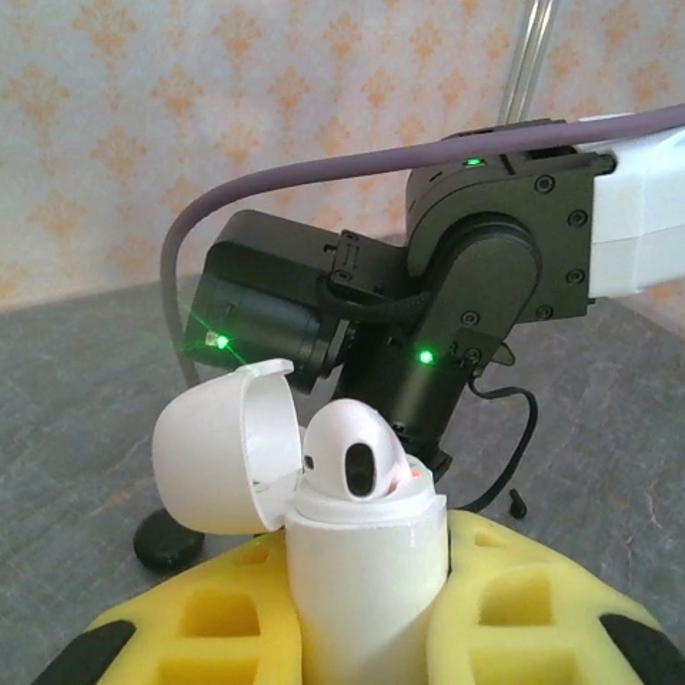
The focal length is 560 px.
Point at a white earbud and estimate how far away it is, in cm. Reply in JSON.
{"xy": [356, 460], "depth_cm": 6.5}
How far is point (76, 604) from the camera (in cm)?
37.1
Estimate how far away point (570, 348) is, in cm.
70.7
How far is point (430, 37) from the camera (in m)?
0.782
